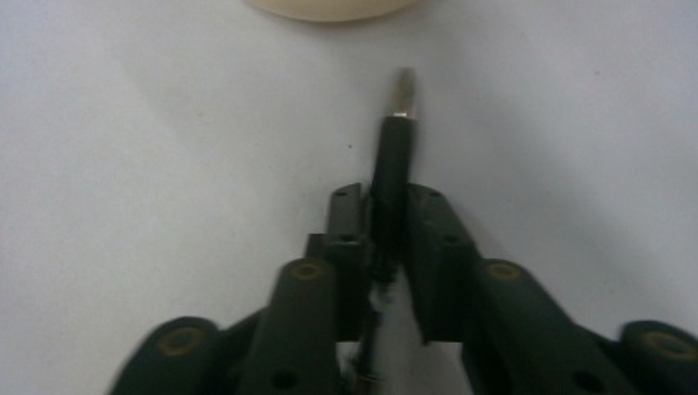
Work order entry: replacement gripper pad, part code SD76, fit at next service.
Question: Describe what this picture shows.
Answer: A black robotic gripper holds a thin, dark pen-like object with a metallic tip over a plain whitish surface, with part of a cream-coloured object at the top edge.

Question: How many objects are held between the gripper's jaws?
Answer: One

Question: I'm checking: the black pen at (395,148) further than 6 centimeters from the camera? True or false?
Answer: true

Question: What's the spatial distance between point (555,145) and the black pen at (395,148)?
Answer: approx. 5.8 centimeters

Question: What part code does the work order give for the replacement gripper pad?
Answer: SD76

